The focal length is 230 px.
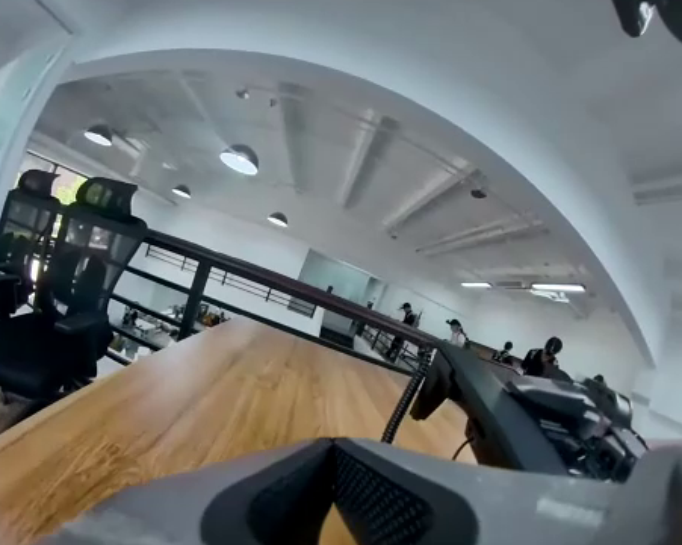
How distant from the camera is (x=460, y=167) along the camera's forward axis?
2885 millimetres

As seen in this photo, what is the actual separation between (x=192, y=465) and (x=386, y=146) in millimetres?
4271

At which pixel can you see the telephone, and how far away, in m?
(516, 415), 0.135 m

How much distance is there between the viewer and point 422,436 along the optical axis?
1.585ft

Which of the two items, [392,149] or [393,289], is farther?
[393,289]

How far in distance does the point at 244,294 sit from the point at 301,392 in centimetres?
565.1

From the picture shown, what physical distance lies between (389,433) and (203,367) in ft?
1.301

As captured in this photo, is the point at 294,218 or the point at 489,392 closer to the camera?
the point at 489,392

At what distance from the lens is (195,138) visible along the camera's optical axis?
13.052ft

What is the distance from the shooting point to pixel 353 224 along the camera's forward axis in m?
5.952

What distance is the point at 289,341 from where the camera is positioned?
844 millimetres

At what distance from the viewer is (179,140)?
12.890 feet

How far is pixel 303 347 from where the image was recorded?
0.837 metres

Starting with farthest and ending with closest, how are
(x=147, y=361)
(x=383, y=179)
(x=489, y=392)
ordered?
(x=383, y=179)
(x=147, y=361)
(x=489, y=392)

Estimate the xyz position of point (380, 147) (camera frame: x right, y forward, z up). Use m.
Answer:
(0.663, 3.731, 2.094)

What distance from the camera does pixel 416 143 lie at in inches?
111.79

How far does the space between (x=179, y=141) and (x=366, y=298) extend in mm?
5634

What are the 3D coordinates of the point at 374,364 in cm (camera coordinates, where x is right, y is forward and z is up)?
(16.2, 100.5, -42.3)
